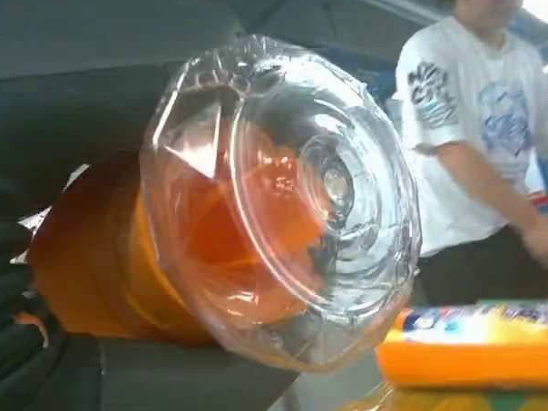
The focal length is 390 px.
Prompt: Depth reading at the spot at pixel <469, 363>? (in cm)
Response: 34.7 cm

Prompt: For the spot at pixel <542, 380> and the spot at pixel <439, 353>, which is farther from the camera?
Response: The spot at pixel <439, 353>

Prompt: Along the viewing direction, how far away is the spot at pixel <477, 341>? (in cm)
Response: 34.3 cm

Prompt: Which of the two, the spot at pixel <420, 328> or the spot at pixel <541, 371>, is further from the camera?
Response: The spot at pixel <420, 328>

